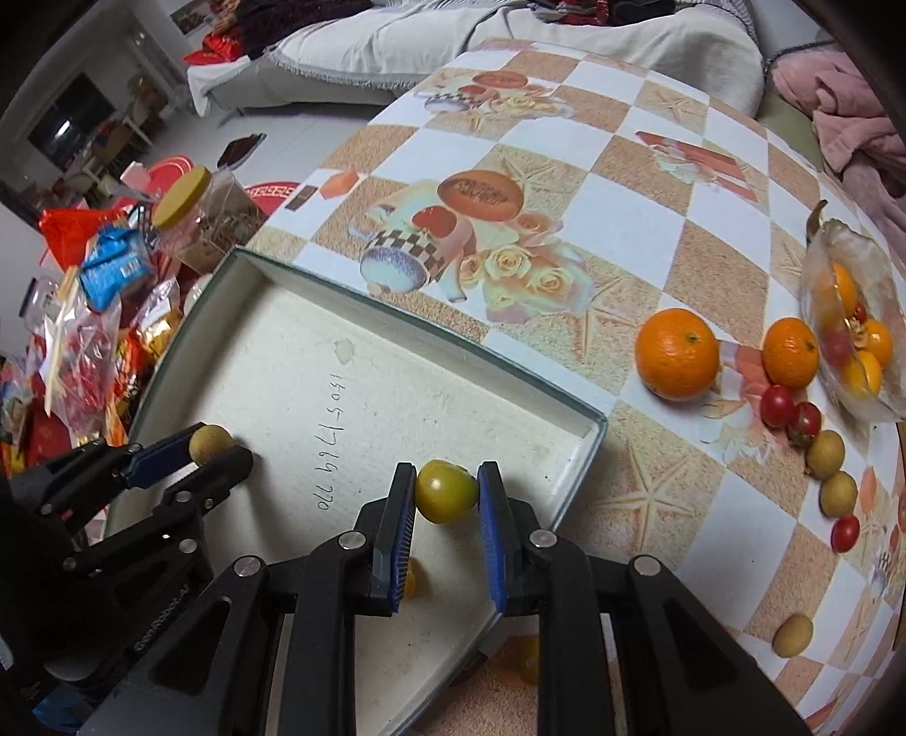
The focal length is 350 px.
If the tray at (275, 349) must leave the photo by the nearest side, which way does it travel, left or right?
Left
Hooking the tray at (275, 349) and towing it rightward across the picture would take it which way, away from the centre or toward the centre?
Toward the centre
